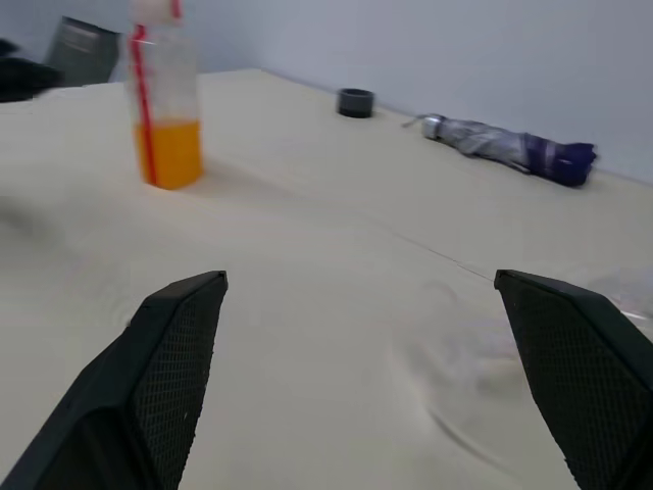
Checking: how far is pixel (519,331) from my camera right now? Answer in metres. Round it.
0.09 m
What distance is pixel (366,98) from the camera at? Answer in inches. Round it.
27 in
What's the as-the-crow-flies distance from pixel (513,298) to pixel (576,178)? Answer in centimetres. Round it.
51 cm
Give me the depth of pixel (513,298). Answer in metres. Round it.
0.09 m
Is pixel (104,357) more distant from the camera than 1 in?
Yes
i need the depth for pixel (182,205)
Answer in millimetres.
377 mm
